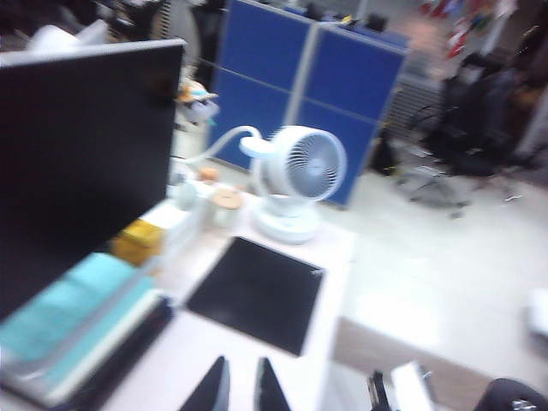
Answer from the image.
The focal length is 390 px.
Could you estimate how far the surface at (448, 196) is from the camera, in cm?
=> Roughly 371.4 cm
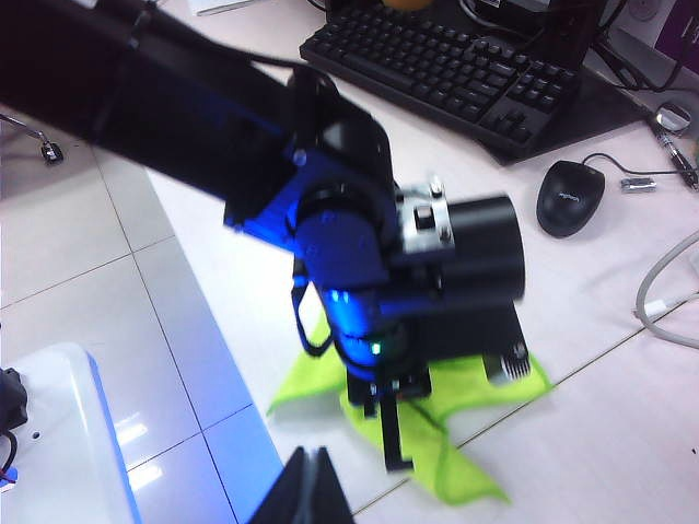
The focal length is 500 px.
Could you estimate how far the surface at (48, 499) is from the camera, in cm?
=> Roughly 37.6 cm
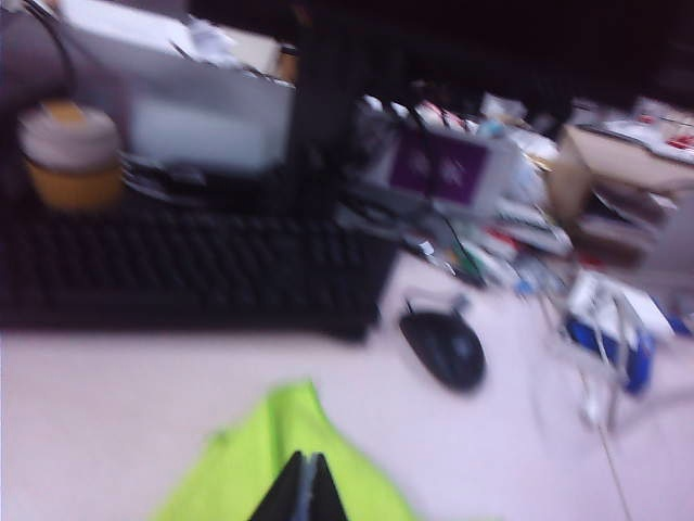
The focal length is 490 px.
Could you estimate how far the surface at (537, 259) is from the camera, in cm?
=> Roughly 68.0 cm
